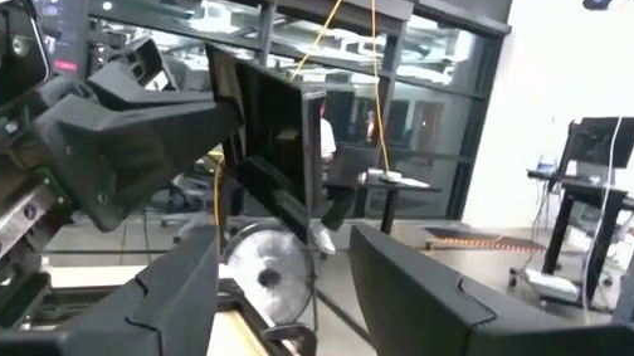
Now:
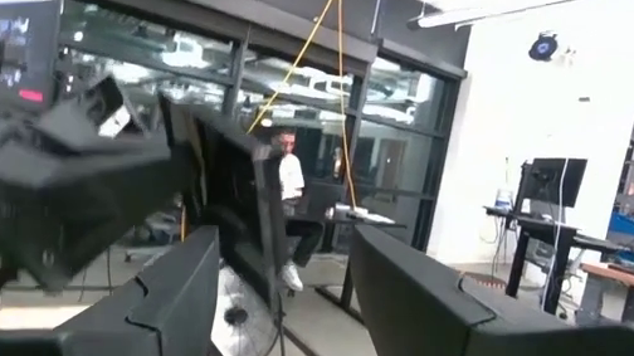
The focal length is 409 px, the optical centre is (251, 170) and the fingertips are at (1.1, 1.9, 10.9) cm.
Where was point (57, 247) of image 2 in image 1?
[110, 191]
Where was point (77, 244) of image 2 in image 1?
[127, 189]
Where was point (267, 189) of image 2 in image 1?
[310, 139]
